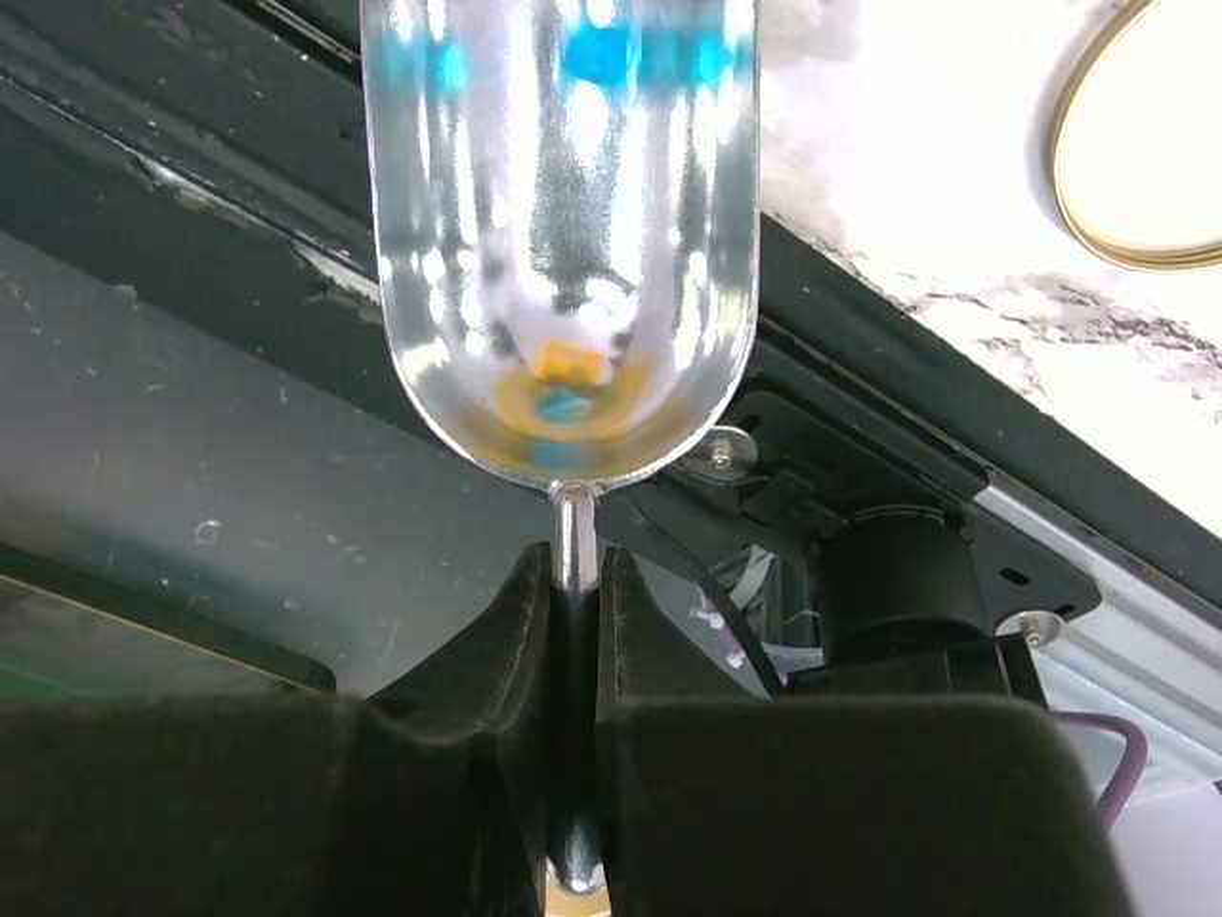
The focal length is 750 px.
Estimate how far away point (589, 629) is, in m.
0.10
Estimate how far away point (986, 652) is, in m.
0.22
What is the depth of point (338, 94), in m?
0.23
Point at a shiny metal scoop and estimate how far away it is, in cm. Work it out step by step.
Pixel: (562, 144)
Edge pixels: (390, 345), (749, 345)
Size in pixels = 749 − 390 = 359 px
Real size ≈ 5.6 cm
Distance from the camera = focal length × real size / size in pixels = 750 × 5.6 / 359 = 11.7 cm
